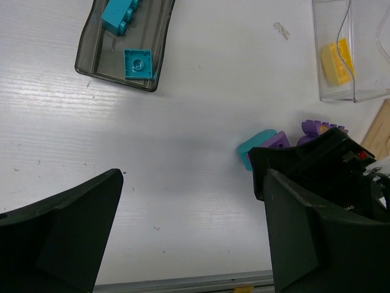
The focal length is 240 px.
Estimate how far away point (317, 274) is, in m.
0.076
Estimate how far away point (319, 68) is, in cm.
37.2
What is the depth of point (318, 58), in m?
0.369
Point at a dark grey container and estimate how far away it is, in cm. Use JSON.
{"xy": [101, 52], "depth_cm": 28.4}
